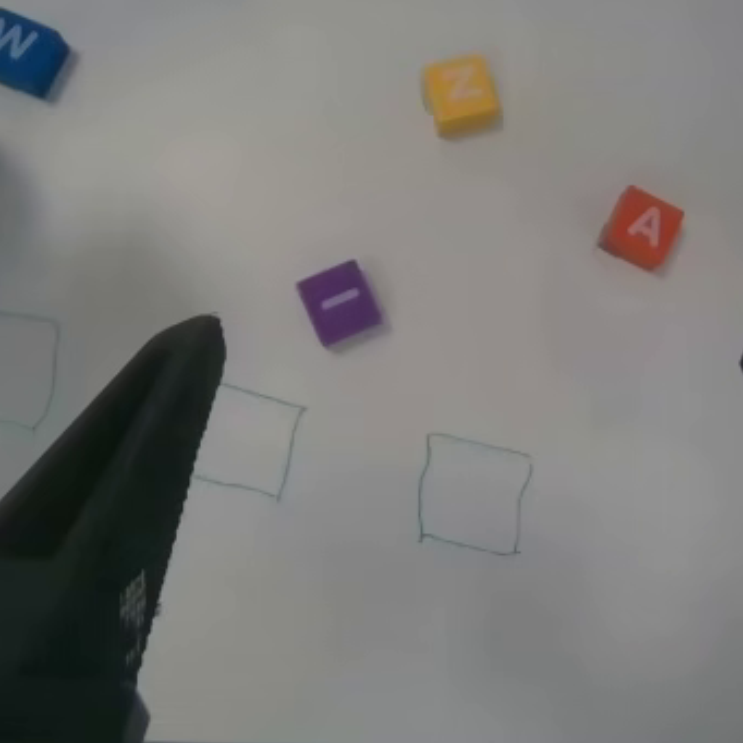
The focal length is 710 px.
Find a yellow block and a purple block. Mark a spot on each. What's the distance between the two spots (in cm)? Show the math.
Yellow block: at (460, 92), depth ≈ 33.7 cm
Purple block: at (336, 303), depth ≈ 32.0 cm
Gap across the image ≈ 11.7 cm
Depth gap = 33.7 - 32.0 = 1.7 cm
Distance = sqrt(gap across the image^2 + depth gap^2) = sqrt(11.7^2 + 1.7^2) = 11.8 cm
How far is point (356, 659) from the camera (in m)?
0.317
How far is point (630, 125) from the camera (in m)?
0.358
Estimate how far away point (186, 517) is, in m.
0.318
